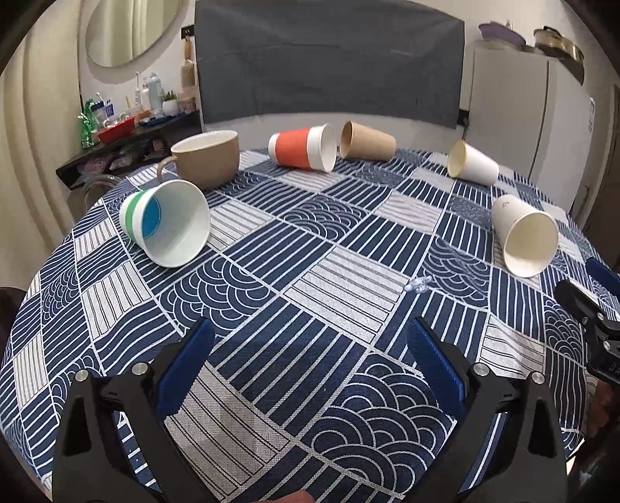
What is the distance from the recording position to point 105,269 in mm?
188

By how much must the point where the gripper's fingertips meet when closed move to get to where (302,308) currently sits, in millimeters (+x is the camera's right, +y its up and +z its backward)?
(-5, -5, -35)

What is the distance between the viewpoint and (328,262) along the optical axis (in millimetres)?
201

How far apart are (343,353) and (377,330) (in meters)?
0.029

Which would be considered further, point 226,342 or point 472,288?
point 472,288

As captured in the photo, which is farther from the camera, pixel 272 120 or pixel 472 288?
pixel 272 120

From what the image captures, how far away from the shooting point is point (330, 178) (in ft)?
1.096

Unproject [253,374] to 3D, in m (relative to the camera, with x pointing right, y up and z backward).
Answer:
(-0.033, -0.073, -0.127)

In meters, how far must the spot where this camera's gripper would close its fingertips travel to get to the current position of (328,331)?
0.030

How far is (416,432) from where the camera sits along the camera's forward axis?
9.5 cm

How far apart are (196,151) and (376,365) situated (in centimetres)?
29.4

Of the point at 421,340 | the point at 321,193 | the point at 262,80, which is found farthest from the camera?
the point at 262,80

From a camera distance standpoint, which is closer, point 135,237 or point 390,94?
point 135,237

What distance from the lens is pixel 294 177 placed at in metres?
0.336

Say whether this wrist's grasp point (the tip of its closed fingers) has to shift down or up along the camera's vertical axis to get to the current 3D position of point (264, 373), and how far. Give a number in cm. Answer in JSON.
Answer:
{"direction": "down", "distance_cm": 3.7}

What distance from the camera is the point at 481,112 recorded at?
2.490 ft

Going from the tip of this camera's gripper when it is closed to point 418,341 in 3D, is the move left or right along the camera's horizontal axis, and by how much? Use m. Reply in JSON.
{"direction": "right", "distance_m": 0.050}

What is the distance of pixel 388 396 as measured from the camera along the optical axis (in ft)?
0.378

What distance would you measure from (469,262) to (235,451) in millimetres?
246

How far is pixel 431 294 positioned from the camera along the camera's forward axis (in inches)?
6.81

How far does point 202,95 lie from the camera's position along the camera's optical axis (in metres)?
0.763

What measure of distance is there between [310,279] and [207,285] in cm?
8.4

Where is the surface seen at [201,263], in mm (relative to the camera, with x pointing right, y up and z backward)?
(-96, -10, -199)

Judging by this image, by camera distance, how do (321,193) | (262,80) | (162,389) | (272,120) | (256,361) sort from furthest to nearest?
(272,120)
(262,80)
(321,193)
(256,361)
(162,389)

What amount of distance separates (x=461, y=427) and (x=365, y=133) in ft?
1.314

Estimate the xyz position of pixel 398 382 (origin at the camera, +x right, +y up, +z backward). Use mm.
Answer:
(54, -78, -121)

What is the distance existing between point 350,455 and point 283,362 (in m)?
0.070
